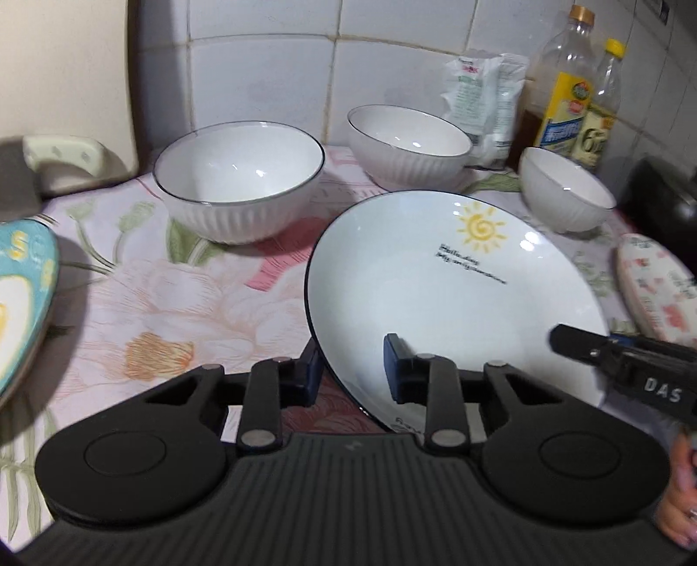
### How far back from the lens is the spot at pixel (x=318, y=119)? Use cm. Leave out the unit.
33.6

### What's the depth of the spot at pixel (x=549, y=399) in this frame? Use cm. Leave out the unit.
7.3

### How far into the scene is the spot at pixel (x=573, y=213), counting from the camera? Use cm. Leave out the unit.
25.8

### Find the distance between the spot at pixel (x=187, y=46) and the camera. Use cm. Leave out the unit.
23.7

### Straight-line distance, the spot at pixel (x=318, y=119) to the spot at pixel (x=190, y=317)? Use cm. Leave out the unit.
25.8

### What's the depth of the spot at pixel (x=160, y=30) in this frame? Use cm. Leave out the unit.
21.4

